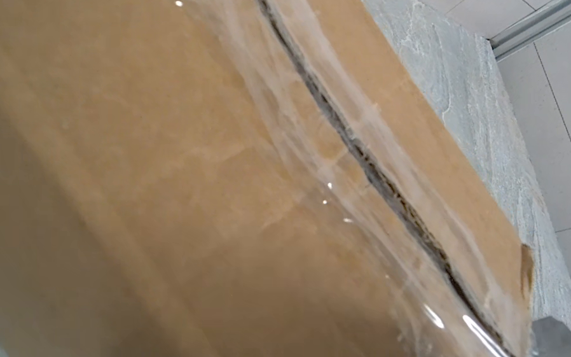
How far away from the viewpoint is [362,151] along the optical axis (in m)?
0.111

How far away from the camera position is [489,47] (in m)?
0.723

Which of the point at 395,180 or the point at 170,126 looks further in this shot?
the point at 395,180

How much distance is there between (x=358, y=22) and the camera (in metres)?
0.139

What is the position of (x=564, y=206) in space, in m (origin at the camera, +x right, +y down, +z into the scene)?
(0.448, 0.042, 0.686)

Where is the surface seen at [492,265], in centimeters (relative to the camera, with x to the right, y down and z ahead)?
(6.6, 2.6, 13.6)

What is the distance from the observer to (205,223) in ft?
0.271

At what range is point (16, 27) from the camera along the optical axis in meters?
0.076

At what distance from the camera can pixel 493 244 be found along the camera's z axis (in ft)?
0.470

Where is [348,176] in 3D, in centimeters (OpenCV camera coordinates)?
(1.5, 0.0, 10.4)

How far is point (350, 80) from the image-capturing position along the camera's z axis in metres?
0.120

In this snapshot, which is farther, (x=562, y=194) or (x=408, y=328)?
(x=562, y=194)

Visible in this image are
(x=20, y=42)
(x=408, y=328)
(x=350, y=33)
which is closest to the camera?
(x=20, y=42)

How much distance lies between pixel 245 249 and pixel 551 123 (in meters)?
0.776

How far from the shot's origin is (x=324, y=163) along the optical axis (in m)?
0.101

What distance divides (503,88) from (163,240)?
735 millimetres

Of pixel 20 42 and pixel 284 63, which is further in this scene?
pixel 284 63

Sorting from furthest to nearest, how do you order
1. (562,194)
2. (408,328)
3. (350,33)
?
(562,194)
(350,33)
(408,328)

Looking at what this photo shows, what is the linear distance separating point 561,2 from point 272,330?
0.808 m

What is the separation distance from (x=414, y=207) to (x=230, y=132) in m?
0.056

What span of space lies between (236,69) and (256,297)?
47 millimetres

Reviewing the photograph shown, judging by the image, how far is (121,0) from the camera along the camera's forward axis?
0.287 feet

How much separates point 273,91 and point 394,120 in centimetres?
4.6
